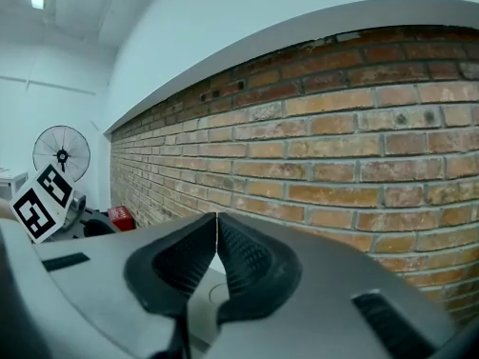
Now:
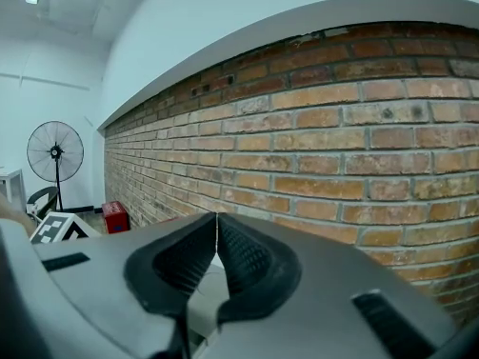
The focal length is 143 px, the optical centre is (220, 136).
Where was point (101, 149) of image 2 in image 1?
[107, 153]
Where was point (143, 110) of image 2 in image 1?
[150, 116]
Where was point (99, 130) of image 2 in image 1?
[105, 135]
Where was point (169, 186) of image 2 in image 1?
[177, 192]
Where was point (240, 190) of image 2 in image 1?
[252, 199]
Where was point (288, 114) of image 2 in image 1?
[302, 121]
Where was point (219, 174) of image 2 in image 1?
[230, 182]
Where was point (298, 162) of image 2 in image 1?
[313, 170]
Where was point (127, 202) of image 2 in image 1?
[133, 207]
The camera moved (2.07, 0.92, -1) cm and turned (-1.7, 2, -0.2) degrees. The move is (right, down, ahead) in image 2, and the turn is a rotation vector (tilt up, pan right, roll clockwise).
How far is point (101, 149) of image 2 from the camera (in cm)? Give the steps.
Match in image 1: (107, 153)
Lens distortion: too large to triangulate
Depth ~ 190.4 cm
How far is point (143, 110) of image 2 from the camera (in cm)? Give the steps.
Match in image 1: (150, 116)
Lens distortion: too large to triangulate
Depth ~ 95.2 cm
